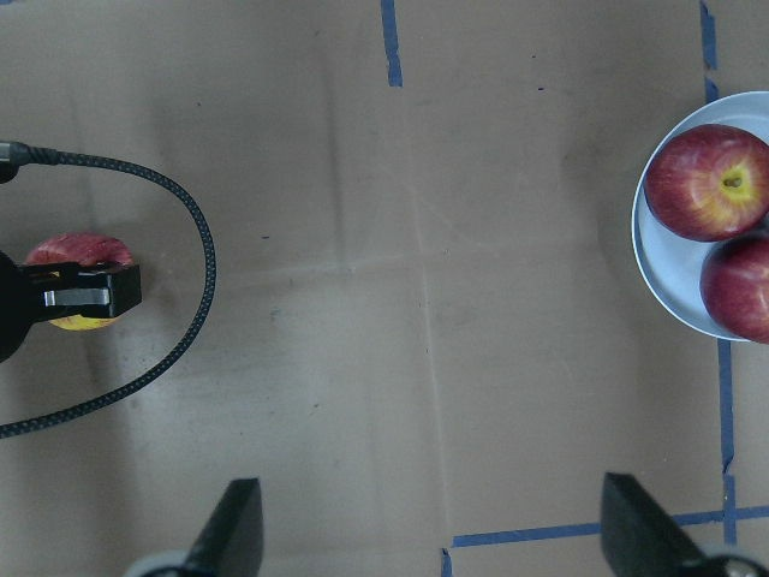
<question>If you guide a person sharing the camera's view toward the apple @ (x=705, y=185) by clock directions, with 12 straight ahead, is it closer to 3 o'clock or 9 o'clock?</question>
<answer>3 o'clock</answer>
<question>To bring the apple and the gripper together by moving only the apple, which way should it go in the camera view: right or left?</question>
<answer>left</answer>
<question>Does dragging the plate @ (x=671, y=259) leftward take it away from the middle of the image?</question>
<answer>no</answer>
